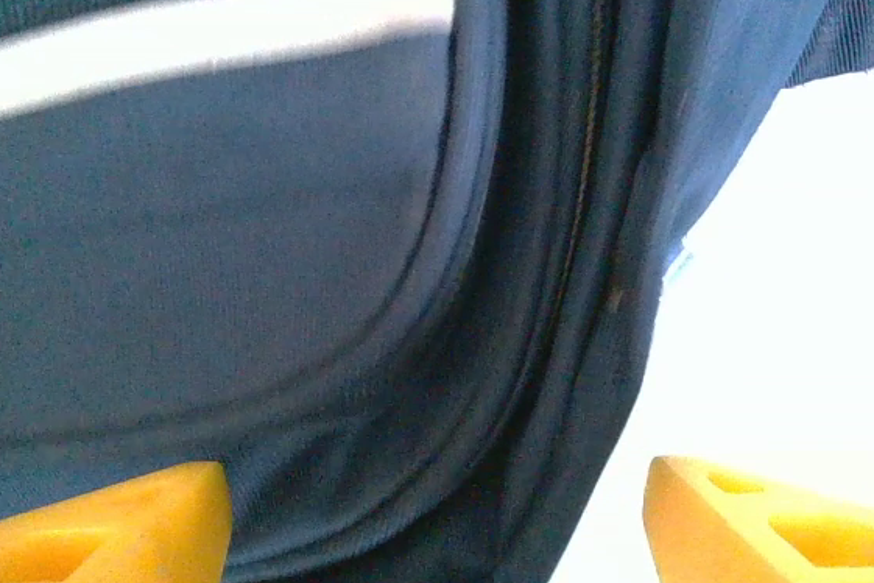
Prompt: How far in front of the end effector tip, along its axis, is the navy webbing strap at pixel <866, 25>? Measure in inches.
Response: 4.9 in

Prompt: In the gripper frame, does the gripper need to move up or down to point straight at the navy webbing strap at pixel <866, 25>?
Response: up

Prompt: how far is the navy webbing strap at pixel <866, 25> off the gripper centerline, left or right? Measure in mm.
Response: 130 mm to the right

